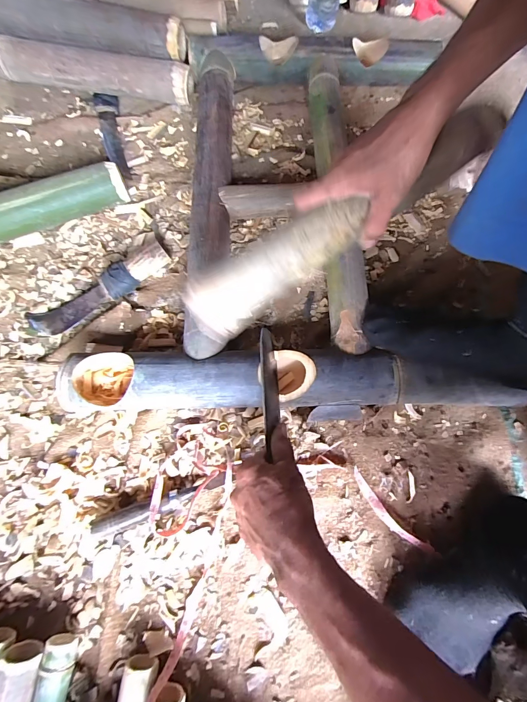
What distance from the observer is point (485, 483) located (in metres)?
0.46

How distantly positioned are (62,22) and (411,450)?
901mm

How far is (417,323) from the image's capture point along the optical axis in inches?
17.20

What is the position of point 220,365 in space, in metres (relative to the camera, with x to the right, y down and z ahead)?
(-0.055, 0.016, 0.444)

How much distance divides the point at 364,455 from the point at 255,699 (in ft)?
0.96

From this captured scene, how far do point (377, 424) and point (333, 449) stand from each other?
0.07 m

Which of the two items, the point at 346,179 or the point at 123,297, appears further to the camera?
the point at 123,297

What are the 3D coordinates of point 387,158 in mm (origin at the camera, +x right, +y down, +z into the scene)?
(121, -188, 312)

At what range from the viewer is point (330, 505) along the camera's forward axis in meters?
0.47

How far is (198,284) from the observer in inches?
13.65

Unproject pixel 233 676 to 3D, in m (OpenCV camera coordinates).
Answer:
(-0.033, 0.368, 0.417)

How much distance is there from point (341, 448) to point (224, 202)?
41.3 centimetres

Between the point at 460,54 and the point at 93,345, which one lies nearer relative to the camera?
the point at 460,54

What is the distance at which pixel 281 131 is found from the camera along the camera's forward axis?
63.5 centimetres

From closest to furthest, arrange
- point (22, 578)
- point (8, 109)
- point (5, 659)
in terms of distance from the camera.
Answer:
point (5, 659) → point (22, 578) → point (8, 109)

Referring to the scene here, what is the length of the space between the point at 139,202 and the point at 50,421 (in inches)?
15.17

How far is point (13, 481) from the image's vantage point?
0.48 metres

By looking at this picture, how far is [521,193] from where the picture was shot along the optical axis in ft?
0.77

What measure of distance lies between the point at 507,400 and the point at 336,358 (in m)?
0.23

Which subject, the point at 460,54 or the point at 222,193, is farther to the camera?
the point at 222,193

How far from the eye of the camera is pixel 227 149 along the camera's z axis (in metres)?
0.55

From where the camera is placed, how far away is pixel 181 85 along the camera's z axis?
1.923ft

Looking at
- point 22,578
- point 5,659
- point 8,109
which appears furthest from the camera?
point 8,109
